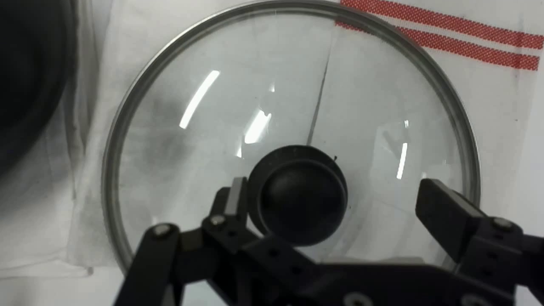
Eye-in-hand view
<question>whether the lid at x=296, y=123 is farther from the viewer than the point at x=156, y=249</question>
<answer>Yes.</answer>
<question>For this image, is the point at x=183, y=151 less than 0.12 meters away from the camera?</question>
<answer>No.</answer>
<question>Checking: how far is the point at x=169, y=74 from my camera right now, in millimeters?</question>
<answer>207 millimeters.</answer>
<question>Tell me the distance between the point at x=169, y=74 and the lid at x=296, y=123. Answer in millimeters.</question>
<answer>90 millimeters.</answer>
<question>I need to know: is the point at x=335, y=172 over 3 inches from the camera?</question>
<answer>Yes.</answer>
